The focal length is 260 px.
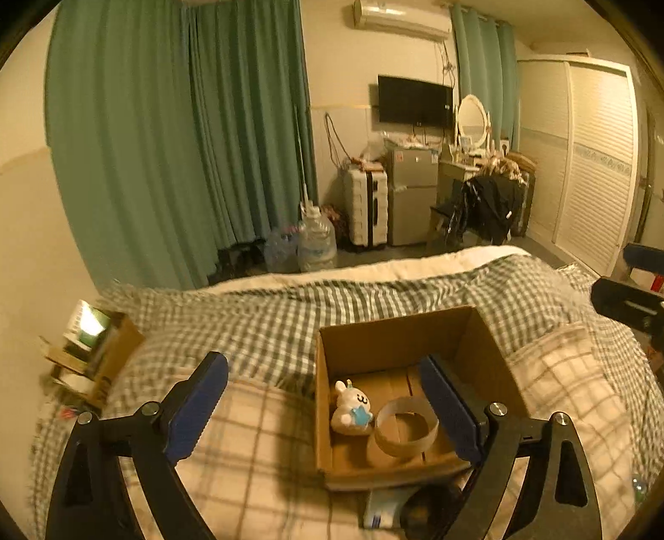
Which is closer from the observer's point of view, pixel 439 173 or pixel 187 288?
pixel 187 288

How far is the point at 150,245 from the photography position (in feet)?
3.343

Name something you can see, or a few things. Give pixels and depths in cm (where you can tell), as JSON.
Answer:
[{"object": "black computer mouse", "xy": [430, 512]}, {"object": "blue star", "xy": [360, 417], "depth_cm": 27.0}, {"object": "open cardboard box", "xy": [485, 345], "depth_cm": 28.4}, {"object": "white-and-blue packet", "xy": [382, 508]}, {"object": "green checked blanket", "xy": [270, 316], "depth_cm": 42.6}, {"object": "wide tape roll", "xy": [407, 430], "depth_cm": 28.0}]

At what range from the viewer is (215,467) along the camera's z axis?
0.651 ft

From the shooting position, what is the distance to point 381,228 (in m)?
1.977

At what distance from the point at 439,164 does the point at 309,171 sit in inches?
45.78

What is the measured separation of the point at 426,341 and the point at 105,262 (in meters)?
1.028

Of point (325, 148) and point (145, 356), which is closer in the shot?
point (145, 356)

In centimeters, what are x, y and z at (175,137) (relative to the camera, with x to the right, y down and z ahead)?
(-100.6, -88.0, 130.8)

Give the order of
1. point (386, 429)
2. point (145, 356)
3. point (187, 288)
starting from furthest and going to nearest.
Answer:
point (187, 288) > point (145, 356) > point (386, 429)

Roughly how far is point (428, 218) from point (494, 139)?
1266 millimetres

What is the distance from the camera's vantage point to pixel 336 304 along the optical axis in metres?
0.477

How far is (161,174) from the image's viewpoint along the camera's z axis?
1187 mm

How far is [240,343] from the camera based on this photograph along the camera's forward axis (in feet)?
1.199

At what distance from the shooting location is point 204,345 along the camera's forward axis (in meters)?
0.341

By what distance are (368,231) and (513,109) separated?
2202mm

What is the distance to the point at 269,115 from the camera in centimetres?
182.8

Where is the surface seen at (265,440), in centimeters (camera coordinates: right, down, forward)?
(-7.7, 19.7, 24.8)
